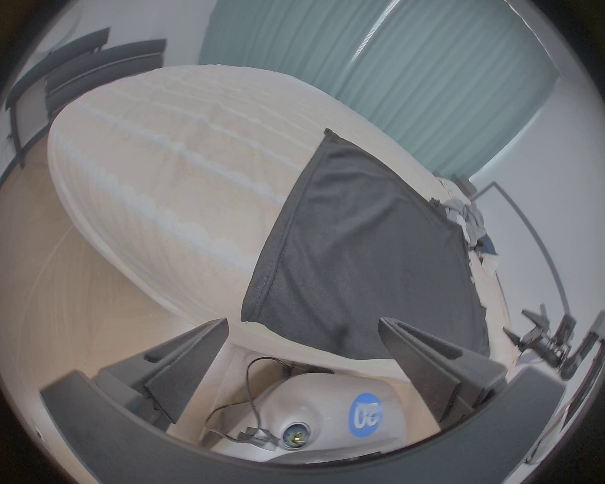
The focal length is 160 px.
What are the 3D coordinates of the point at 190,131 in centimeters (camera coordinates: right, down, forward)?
(-14.2, -14.1, 15.8)

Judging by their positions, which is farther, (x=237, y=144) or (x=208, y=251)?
(x=237, y=144)

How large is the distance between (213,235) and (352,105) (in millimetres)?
1760

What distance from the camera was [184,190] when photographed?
0.122 meters

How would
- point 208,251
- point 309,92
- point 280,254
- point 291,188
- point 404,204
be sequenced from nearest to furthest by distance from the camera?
point 208,251, point 280,254, point 291,188, point 404,204, point 309,92

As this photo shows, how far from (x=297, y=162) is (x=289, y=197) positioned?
8.0 centimetres

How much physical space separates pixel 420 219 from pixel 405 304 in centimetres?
25.0

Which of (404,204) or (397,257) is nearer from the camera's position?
(397,257)

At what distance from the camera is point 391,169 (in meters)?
0.438

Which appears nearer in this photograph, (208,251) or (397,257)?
(208,251)

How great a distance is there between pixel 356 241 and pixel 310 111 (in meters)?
0.442

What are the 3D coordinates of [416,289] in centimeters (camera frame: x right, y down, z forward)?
(16.0, 6.6, 19.5)

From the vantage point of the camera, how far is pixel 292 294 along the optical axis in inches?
5.01

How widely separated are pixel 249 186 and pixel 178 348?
14.6 centimetres

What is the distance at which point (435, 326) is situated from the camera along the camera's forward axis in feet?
0.597

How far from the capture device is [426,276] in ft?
0.733

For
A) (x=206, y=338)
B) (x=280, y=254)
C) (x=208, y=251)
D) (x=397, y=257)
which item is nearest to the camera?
(x=206, y=338)

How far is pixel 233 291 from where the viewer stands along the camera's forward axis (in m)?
0.118

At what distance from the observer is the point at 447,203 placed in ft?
1.829

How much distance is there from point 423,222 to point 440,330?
24.3 centimetres

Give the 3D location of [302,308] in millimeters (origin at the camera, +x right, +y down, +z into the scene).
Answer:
(0, 53, 127)

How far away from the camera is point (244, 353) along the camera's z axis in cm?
28.6

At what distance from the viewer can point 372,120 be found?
4.129 feet
